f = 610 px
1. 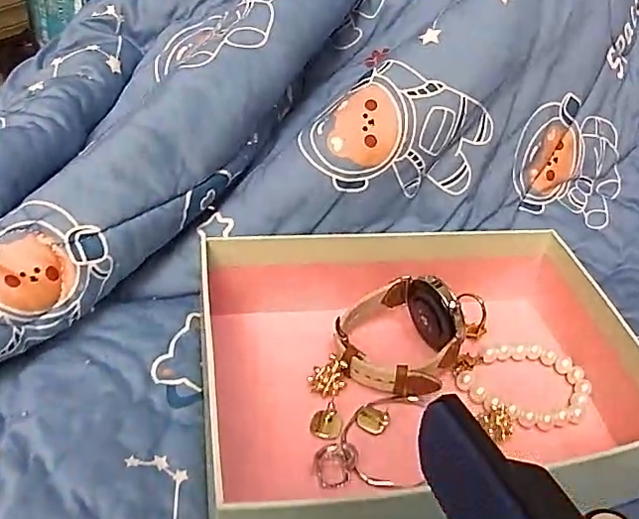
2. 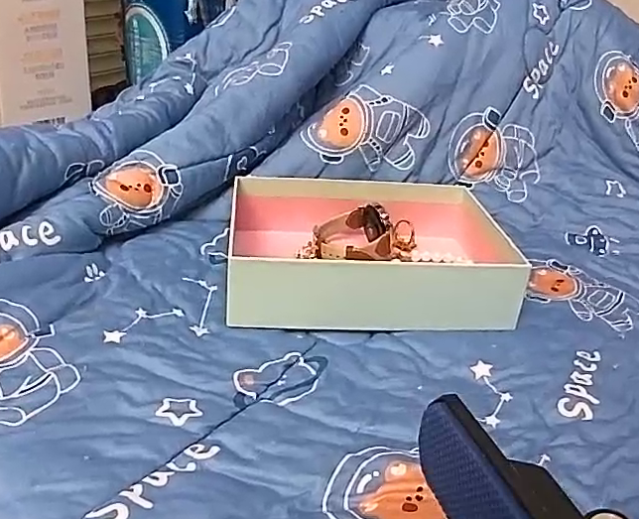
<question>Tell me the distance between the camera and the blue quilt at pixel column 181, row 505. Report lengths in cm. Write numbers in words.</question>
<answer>twenty-four centimetres</answer>
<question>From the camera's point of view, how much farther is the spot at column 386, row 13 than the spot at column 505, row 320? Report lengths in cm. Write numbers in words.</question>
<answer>twenty-two centimetres</answer>
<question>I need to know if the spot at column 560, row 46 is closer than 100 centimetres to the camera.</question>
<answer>yes</answer>
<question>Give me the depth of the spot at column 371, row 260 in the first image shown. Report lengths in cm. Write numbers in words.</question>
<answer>thirty-one centimetres</answer>
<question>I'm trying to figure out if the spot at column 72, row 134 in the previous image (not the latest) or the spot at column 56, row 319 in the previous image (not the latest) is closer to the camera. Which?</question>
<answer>the spot at column 56, row 319 in the previous image (not the latest)</answer>
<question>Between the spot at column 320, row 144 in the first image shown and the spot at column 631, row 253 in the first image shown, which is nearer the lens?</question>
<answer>the spot at column 320, row 144 in the first image shown</answer>
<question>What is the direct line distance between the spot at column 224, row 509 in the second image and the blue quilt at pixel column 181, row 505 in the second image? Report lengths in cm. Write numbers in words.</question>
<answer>two centimetres</answer>
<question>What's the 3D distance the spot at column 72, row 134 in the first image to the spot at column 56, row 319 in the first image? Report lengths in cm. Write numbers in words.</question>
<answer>eleven centimetres</answer>
